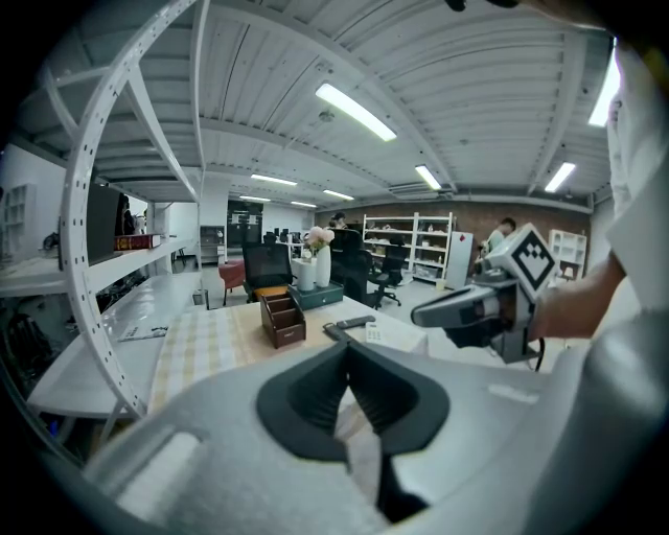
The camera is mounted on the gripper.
* **the surface at (355, 226) z-depth:** 565cm
* **the surface at (431, 146) depth:** 202cm
* **farther target (the surface at (443, 162), the surface at (206, 237)):** the surface at (206, 237)
* **range to the surface at (417, 187):** 394cm
* **distance camera to the surface at (247, 278):** 134cm
* **the surface at (275, 126) depth (from camera):** 201cm
